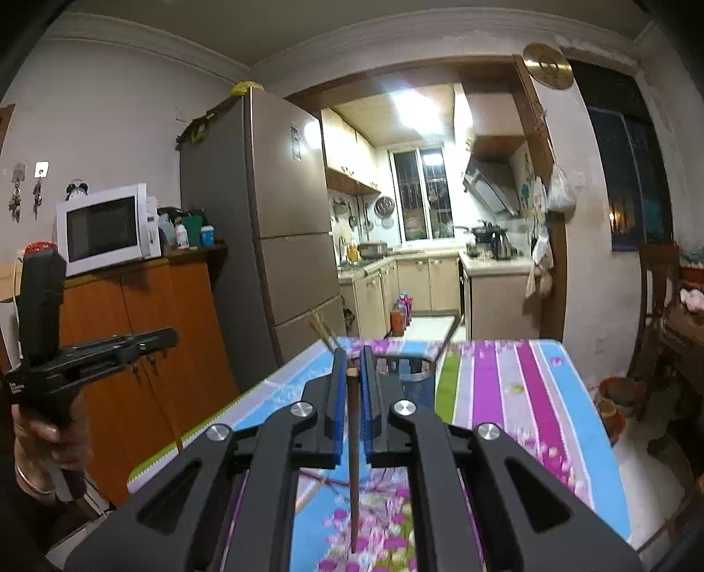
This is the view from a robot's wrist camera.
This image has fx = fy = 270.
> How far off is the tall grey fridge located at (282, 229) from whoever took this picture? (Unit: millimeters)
1084mm
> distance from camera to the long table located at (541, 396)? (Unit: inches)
16.2in
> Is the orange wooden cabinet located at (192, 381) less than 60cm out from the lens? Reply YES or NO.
NO
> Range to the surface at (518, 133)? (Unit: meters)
1.284m
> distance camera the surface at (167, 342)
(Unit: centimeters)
19.8cm
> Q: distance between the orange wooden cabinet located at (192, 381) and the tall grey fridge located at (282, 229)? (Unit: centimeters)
73.0cm
